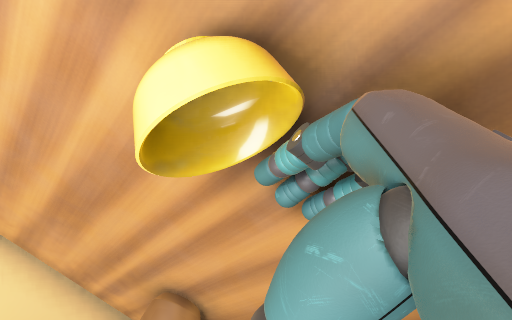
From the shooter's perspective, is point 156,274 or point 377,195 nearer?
point 377,195

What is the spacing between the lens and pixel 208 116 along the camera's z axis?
198 mm

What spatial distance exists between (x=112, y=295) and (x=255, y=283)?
0.789 ft

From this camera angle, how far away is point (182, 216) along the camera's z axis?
29.4 centimetres

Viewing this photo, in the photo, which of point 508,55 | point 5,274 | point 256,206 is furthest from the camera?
point 5,274

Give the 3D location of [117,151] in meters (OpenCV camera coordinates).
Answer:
(-0.098, -0.006, 0.267)

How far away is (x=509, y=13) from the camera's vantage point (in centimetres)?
13.2

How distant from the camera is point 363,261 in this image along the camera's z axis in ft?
0.257

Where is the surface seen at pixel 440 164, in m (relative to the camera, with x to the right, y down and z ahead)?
(0.037, 0.001, 0.075)

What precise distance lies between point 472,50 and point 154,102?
0.398ft

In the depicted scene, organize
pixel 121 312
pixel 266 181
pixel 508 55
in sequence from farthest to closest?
pixel 121 312 > pixel 266 181 > pixel 508 55

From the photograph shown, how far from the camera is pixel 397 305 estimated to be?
79 millimetres

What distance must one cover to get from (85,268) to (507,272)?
0.468 m

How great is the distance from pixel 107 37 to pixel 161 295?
288 millimetres

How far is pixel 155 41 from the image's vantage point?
0.193m

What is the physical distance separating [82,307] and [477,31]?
52.6cm

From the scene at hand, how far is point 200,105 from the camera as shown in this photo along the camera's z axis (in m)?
0.193

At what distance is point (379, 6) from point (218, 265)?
9.77 inches

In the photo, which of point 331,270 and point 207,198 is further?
point 207,198

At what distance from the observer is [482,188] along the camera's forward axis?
6.4 cm

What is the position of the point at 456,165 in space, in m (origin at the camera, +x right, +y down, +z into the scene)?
(0.038, 0.001, 0.072)

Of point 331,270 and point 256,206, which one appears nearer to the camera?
point 331,270

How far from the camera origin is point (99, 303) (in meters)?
0.506
